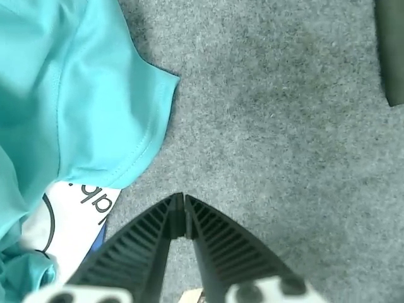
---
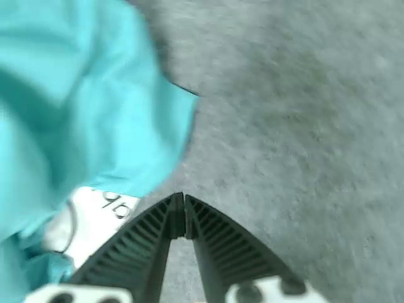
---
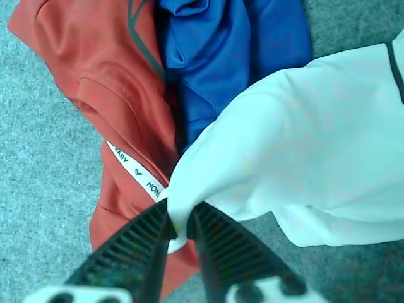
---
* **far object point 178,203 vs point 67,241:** Point 67,241
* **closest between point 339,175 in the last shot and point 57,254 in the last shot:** Point 339,175 in the last shot
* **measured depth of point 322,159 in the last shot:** 16.6 cm
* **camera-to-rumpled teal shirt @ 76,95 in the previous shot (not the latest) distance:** 19.6 cm
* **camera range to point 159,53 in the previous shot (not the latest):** 24.9 cm
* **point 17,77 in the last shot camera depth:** 28.4 cm
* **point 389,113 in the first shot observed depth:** 22.8 cm
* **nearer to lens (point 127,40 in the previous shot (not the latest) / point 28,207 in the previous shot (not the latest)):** Point 28,207 in the previous shot (not the latest)
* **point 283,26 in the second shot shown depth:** 24.2 cm
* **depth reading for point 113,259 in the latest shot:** 8.9 cm
